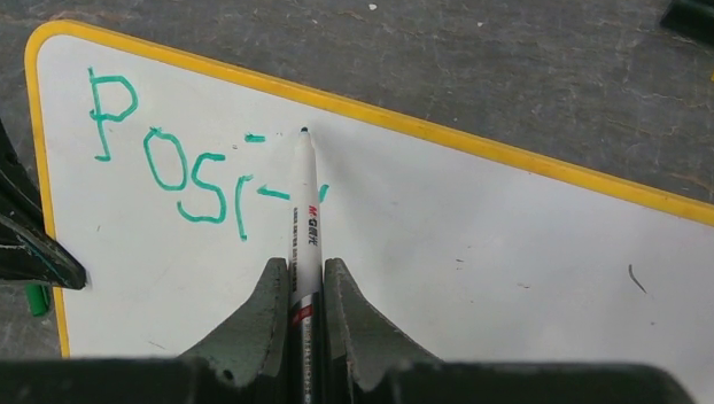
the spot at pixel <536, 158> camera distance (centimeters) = 17.9
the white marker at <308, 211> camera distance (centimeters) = 15.5
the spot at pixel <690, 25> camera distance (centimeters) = 42.8
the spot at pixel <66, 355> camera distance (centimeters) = 30.3
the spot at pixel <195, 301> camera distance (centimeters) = 25.1
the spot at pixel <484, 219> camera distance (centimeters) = 19.2
